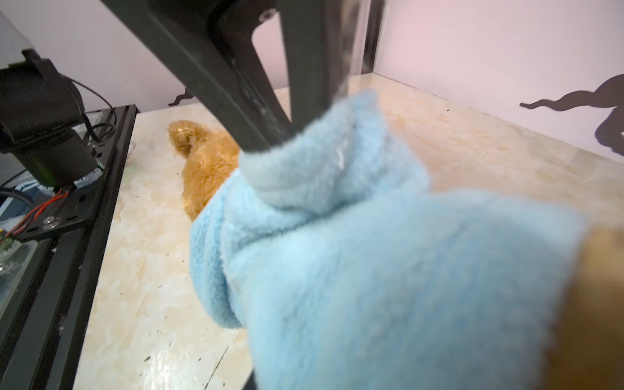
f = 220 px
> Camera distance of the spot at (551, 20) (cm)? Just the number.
40.0
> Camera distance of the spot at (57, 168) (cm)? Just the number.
27.2
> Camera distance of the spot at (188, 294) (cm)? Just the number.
20.0
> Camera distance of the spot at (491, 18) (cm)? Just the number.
47.1
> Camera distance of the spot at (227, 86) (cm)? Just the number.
6.1
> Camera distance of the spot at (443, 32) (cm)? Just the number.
55.9
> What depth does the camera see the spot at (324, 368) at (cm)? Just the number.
4.2
